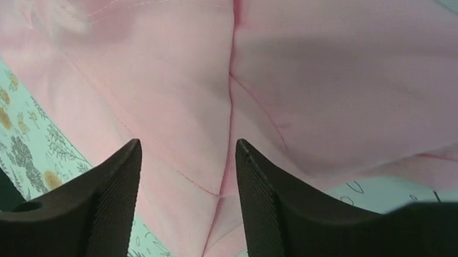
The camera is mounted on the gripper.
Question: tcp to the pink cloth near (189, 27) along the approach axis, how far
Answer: Looks like 6.5cm.

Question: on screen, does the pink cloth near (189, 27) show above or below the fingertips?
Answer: The pink cloth near (189, 27) appears above the fingertips in the picture.

